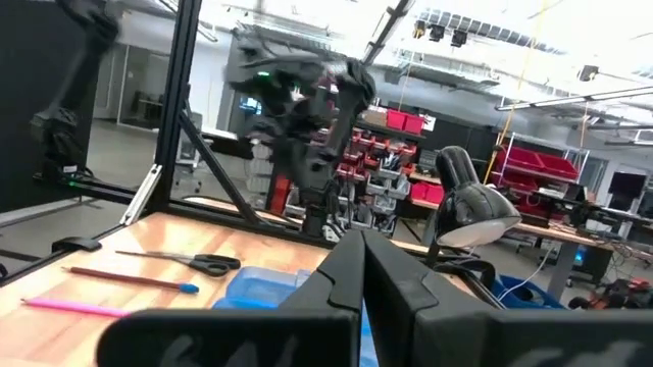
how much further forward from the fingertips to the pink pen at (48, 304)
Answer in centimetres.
20.0 centimetres
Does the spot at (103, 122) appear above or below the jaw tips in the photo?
above
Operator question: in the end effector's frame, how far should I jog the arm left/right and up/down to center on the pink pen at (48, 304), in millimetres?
324 millimetres left, then 198 millimetres down
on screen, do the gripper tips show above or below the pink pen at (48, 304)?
above
